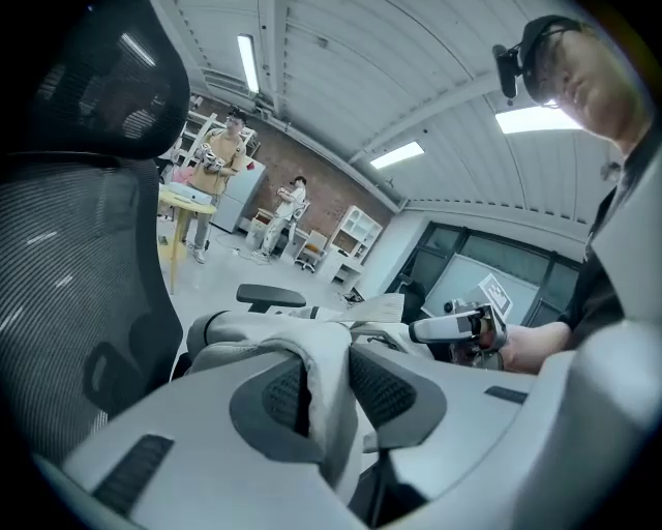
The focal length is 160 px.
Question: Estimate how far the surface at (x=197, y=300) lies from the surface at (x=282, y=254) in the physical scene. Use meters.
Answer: Approximately 2.33 metres.

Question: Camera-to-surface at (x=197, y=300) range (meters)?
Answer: About 1.09 metres from the camera.

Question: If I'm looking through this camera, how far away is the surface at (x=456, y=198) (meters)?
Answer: I'd estimate 2.45 metres.

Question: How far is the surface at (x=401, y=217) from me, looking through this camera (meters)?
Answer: Somewhere near 4.06 metres.

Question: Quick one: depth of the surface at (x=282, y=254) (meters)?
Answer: Roughly 3.35 metres.

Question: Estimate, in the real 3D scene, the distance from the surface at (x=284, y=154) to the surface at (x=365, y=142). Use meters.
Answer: Looks like 1.87 metres.

